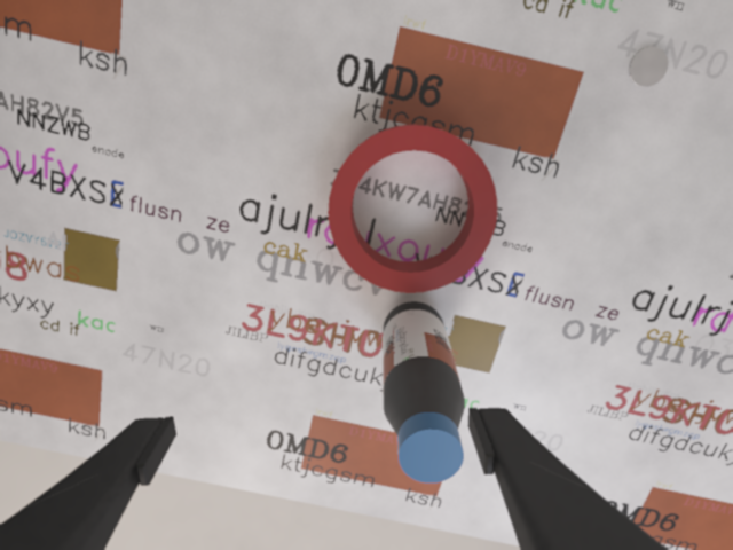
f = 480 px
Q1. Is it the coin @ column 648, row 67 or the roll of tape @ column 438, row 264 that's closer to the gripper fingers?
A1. The roll of tape

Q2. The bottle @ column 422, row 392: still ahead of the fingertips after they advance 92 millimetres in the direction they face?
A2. Yes

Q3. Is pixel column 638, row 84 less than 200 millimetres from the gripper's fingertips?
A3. No

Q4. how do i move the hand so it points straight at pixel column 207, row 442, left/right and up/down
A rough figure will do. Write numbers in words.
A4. Left: one hundred thirteen millimetres and down: one hundred ninety millimetres

